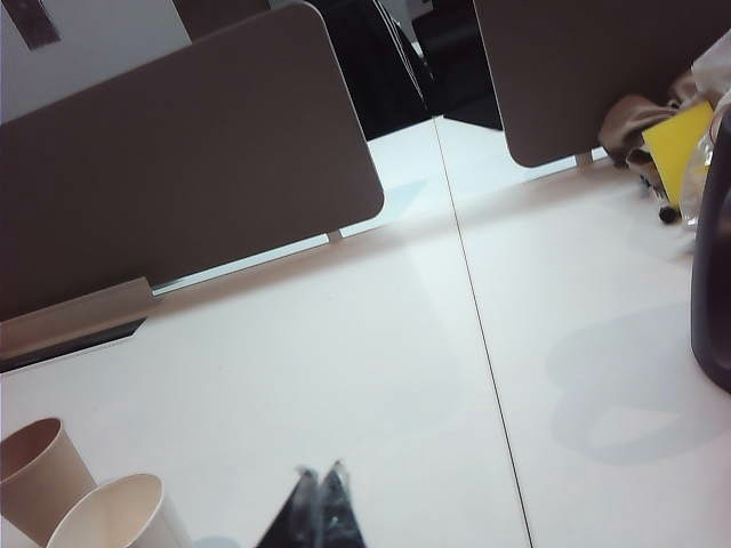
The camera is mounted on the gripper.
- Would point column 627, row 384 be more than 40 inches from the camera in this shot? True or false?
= False
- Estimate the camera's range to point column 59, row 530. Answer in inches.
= 12.4
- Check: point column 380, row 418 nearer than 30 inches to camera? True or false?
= True
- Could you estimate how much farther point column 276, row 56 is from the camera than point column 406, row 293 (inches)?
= 4.3
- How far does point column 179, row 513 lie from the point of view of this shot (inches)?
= 16.6
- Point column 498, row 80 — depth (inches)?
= 28.7
